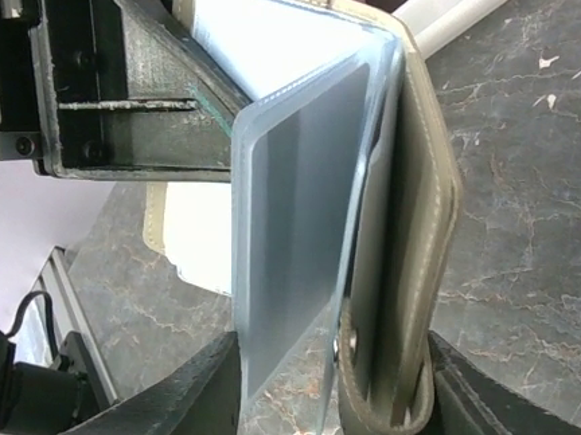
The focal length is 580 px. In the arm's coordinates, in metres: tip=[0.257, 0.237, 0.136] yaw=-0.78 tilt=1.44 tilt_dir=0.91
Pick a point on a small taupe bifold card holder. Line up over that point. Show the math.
Small taupe bifold card holder: at (346, 172)
Going straight down, the gripper lands at: (327, 340)
Error right in the picture ≈ 0.022 m
Error up in the picture ≈ 0.032 m
Picture right, in the arm's axes = (cos(yaw), sin(yaw)) = (cos(-0.78), sin(-0.78)) = (0.711, -0.703)
Picture up, in the arm's axes = (-sin(yaw), cos(yaw)) = (0.703, 0.711)
Move = error right · picture right + error up · picture up = 0.022 · (0.711, -0.703) + 0.032 · (0.703, 0.711) = (0.038, 0.007) m
New position = tip + move = (0.257, 0.237) + (0.038, 0.007) = (0.295, 0.244) m
Length of the move = √(0.038² + 0.007²) = 0.039 m
Lined up before moving (within 0.02 m)? 0.039 ≥ 0.02, so no
